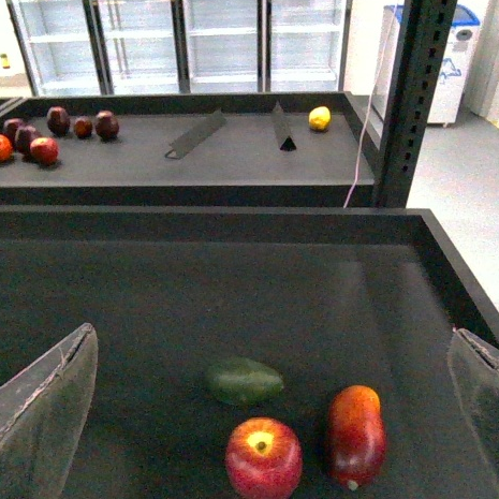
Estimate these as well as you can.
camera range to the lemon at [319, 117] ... 138 centimeters
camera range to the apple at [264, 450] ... 43 centimeters
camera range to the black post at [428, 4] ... 64 centimeters
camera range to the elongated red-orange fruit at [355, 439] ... 46 centimeters
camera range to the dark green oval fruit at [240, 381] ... 53 centimeters
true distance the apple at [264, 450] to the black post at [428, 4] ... 66 centimeters
